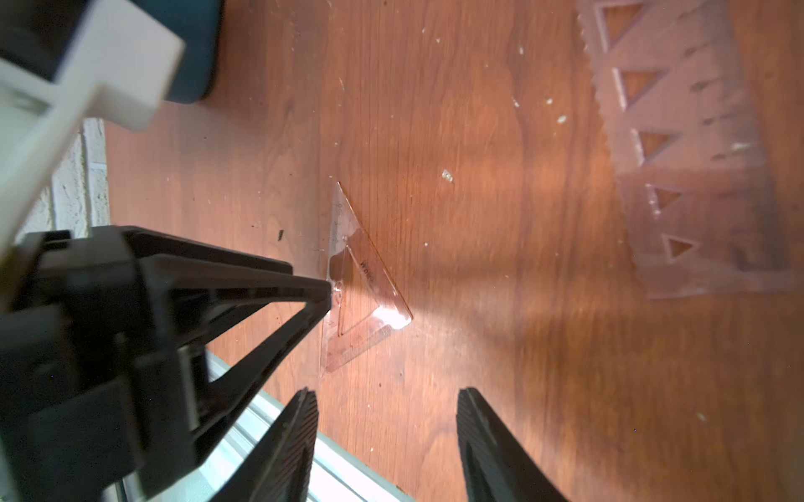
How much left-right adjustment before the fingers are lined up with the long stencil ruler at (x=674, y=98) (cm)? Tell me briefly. Should be 8.3 centimeters to the right.
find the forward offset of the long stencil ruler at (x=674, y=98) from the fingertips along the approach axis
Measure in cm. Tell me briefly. About 3.1 centimeters.
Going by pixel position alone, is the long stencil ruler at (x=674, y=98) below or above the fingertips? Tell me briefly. In the photo, the long stencil ruler at (x=674, y=98) is above the fingertips.
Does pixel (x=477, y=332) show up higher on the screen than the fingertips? Yes.
